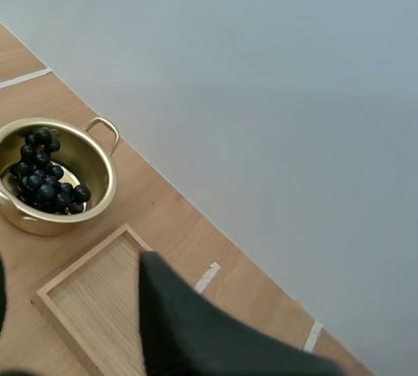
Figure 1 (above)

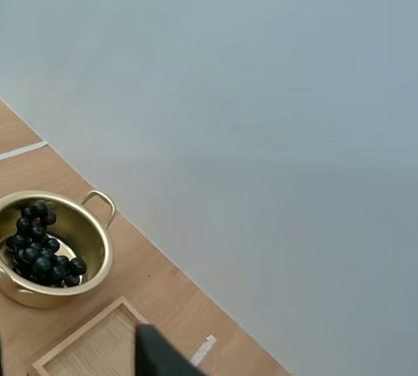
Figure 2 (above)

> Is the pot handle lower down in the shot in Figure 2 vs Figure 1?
yes
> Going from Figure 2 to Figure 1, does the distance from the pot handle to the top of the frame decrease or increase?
decrease
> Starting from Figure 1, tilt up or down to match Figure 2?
up
